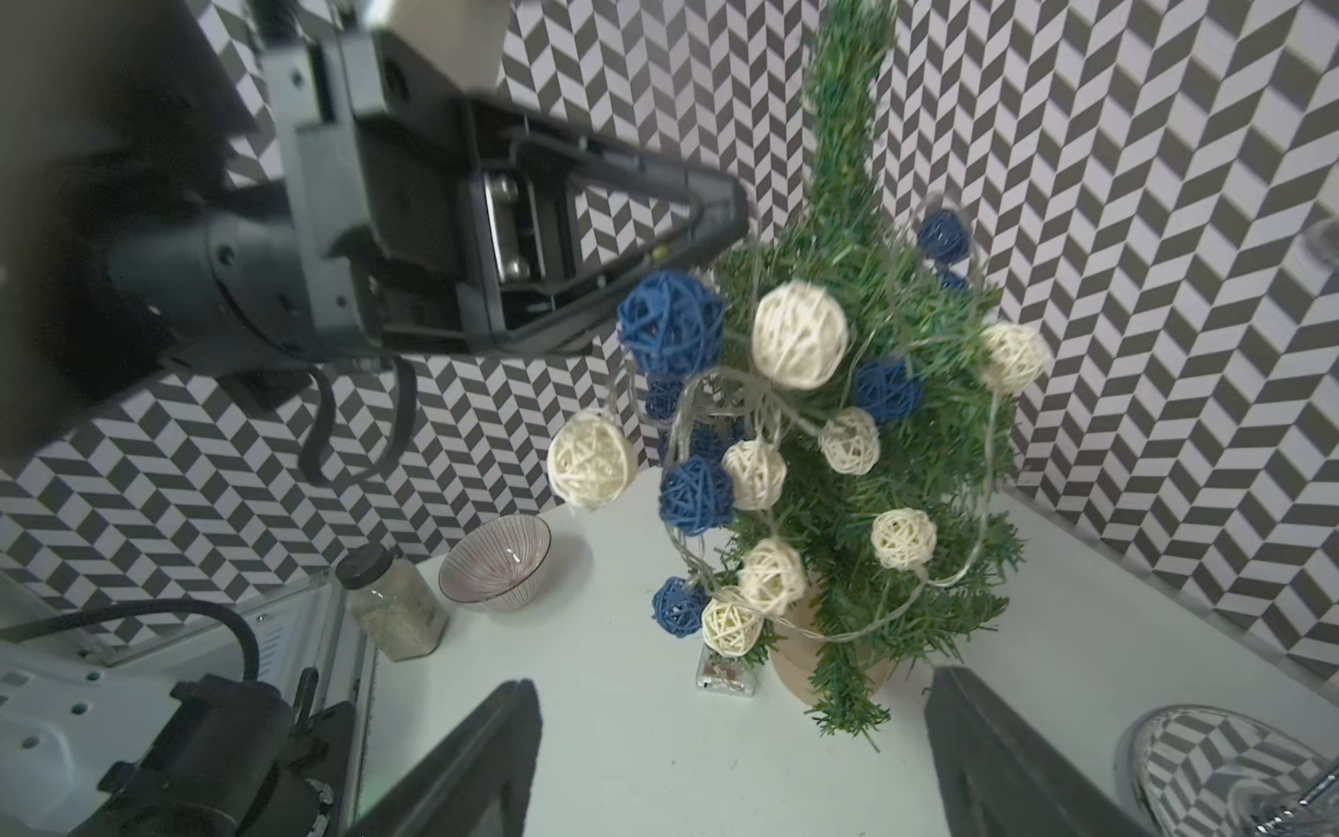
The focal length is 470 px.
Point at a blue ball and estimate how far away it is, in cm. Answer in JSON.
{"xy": [671, 312], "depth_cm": 12.7}
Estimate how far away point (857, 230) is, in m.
0.227
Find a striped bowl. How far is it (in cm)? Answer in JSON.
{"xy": [490, 573], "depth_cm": 52.4}
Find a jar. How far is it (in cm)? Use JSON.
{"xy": [397, 612], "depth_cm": 43.9}
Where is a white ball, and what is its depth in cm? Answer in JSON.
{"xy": [788, 306], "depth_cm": 15.2}
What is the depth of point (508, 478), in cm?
64.4
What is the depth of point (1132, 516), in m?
0.465
